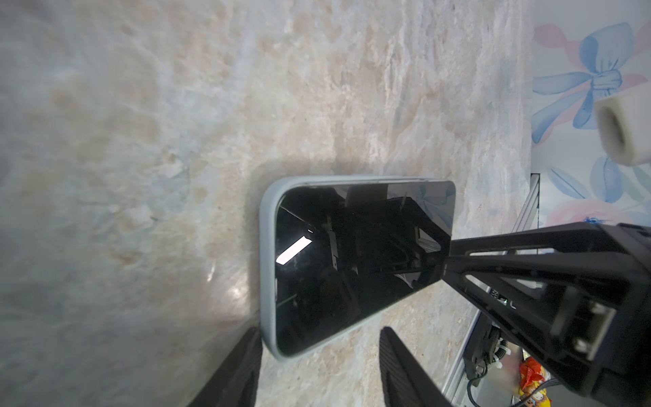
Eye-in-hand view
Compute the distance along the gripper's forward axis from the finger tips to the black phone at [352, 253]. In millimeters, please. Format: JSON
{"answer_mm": 26}
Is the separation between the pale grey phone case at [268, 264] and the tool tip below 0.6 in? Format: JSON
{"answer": false}
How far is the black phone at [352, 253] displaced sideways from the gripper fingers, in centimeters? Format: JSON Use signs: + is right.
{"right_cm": 1.7}
